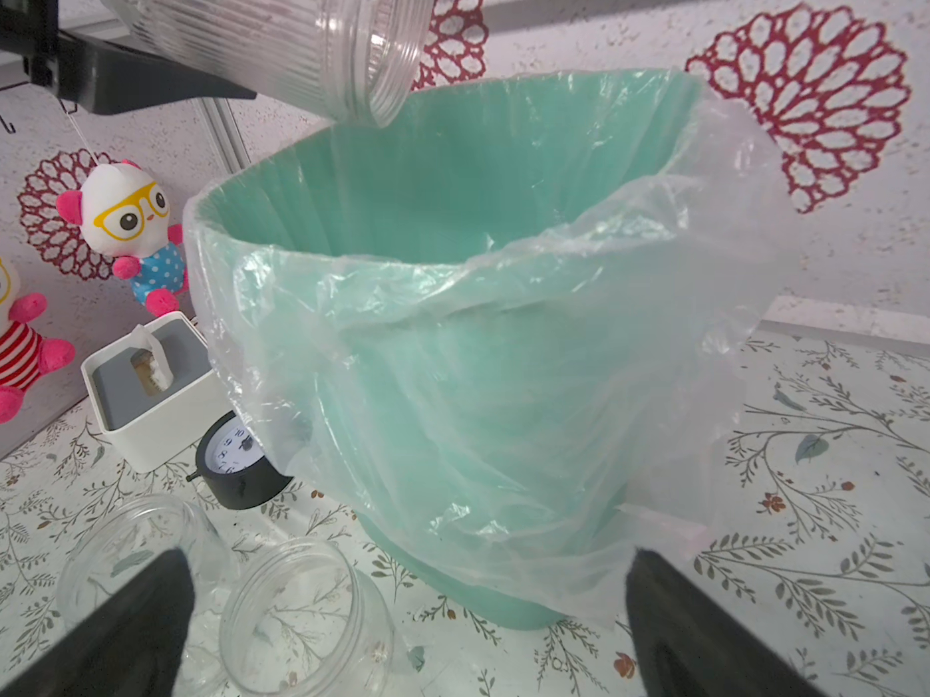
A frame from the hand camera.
To face the bin near <468, 384> head-on, the arm should shift in its camera frame up.
In this image, the depth of the bin near <468, 384> is roughly 138 millimeters.
The off-center distance of the bin near <468, 384> from the gripper centerline is 17 millimeters right.
